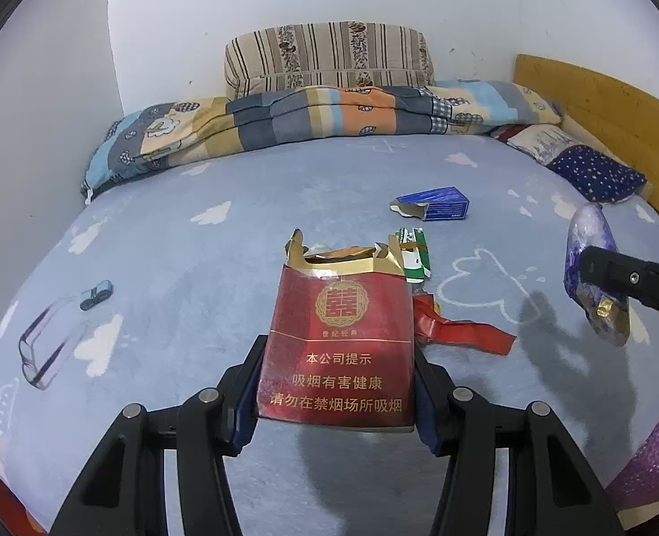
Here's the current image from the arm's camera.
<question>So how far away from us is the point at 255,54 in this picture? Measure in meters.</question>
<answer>0.716</answer>
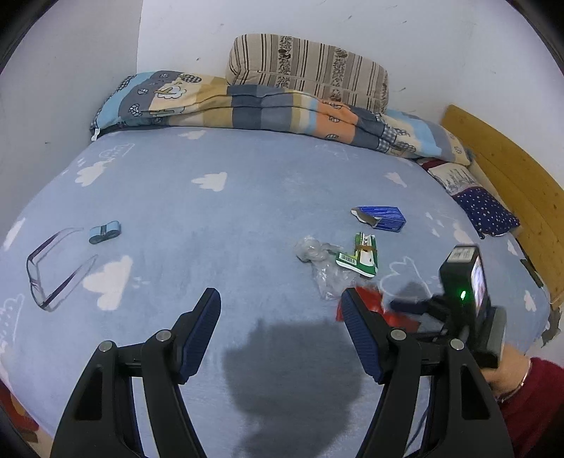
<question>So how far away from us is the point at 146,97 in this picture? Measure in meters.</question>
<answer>0.546</answer>
